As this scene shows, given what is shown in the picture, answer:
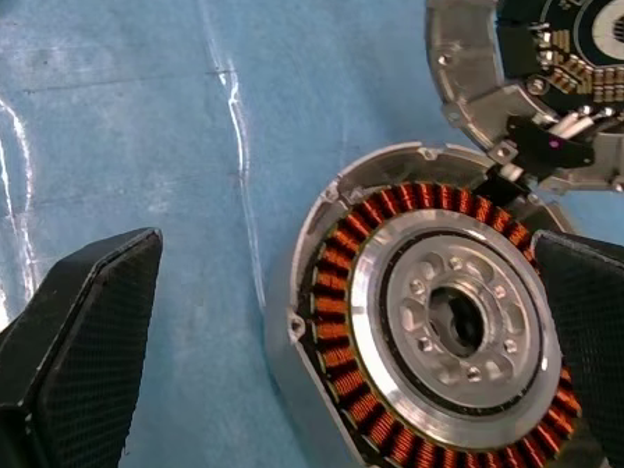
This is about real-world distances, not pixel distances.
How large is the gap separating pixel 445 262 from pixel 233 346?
6.0cm

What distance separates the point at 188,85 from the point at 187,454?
10.8cm

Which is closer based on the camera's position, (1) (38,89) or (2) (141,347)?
(2) (141,347)

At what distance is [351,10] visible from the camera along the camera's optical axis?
0.696 ft

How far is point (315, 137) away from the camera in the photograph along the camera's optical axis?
183 millimetres

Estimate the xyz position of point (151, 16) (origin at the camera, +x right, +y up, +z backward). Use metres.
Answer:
(-0.053, 0.073, -0.176)

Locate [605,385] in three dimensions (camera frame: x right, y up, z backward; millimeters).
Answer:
(43, -22, -83)

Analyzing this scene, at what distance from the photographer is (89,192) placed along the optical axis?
0.146 m

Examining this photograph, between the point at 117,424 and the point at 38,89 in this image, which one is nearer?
the point at 117,424

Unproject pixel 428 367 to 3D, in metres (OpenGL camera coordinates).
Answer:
(0.028, -0.032, -0.134)

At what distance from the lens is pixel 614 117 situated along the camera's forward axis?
141 millimetres

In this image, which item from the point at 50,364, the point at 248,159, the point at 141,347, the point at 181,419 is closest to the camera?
the point at 50,364

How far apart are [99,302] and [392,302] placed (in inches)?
3.20

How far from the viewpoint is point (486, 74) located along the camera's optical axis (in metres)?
0.143

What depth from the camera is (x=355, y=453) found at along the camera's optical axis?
11.7 centimetres

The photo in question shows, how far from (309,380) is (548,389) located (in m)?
0.064

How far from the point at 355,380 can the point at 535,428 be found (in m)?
0.047

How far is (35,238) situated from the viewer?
0.135m

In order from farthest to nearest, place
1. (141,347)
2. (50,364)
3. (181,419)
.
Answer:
1. (181,419)
2. (141,347)
3. (50,364)

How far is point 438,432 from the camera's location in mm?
129

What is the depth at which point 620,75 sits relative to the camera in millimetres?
134

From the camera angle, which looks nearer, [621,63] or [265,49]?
[621,63]

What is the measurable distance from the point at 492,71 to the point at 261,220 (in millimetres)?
76
